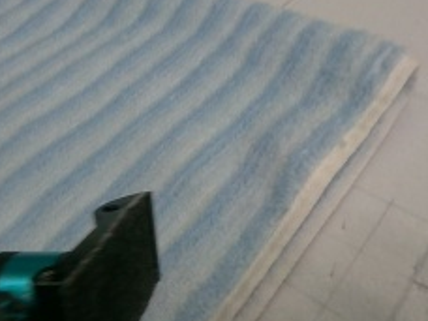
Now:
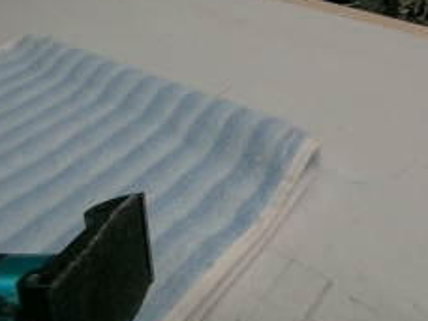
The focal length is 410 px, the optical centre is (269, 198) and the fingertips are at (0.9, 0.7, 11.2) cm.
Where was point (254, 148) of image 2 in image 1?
[335, 64]
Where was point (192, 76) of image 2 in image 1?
out of view
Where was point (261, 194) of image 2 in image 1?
[345, 115]
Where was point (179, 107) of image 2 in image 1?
[239, 23]
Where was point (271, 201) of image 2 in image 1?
[358, 123]
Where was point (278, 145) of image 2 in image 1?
[369, 60]
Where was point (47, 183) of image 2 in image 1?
[94, 117]
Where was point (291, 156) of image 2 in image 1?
[385, 74]
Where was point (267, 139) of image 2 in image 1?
[353, 54]
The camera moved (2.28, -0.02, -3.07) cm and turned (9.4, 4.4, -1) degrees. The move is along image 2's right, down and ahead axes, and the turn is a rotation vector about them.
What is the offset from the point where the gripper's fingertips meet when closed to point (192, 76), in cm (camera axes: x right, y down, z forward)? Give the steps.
Same point in image 1: out of view, so can't triangulate
Estimated depth ≈ 29.7 cm
Right of the camera = (x − centre x) × depth / focal length = (192 − 269) × 29.7 / 410 = -5.6 cm
Down from the camera = (y − centre y) × depth / focal length = (76 − 198) × 29.7 / 410 = -8.8 cm
Offset = (right, down, depth) − fingertips = (-5.6, -8.8, 29.7) − (0.9, 0.7, 11.2) = (-6.5, -9.5, 18.5) cm
Between the fingers? no
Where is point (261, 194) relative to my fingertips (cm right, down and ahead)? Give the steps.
Same point in image 1: (345, 115)
Lens distortion: small
With the camera's turn undone = (345, 115) rotated by (-9.4, -4.4, 1) degrees = (312, 185)
Disparity in x = 312 − 261 = 51 px
Pixels from centre = 312 − 269 = 43 px
Depth = (focal length × move right − pixels from centre × move ahead) / disparity = (410 × 2.28 − 43 × (-3.07)) / 51 = (934.8 − (-132.01)) / 51 = 1066.81 / 51 = 20.9 cm
Right of the camera = (x − centre x) × depth / focal length = (261 − 269) × 20.9 / 410 = -0.4 cm
Down from the camera = (y − centre y) × depth / focal length = (194 − 198) × 20.9 / 410 = -0.2 cm
Offset = (right, down, depth) − fingertips = (-0.4, -0.2, 20.9) − (0.9, 0.7, 11.2) = (-1.3, -0.9, 9.7) cm
Between the fingers? no
